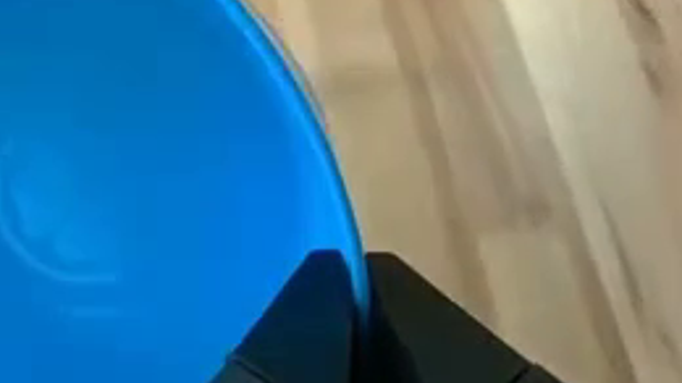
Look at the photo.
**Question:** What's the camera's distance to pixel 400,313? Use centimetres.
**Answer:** 8.9cm

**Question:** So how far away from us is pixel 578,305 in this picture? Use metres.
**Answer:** 0.373m

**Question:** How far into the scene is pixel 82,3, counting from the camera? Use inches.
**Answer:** 5.4in

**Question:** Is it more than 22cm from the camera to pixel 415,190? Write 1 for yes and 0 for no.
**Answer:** 1

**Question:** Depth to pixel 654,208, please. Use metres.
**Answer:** 0.370m

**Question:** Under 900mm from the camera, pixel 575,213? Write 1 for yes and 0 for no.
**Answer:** 1

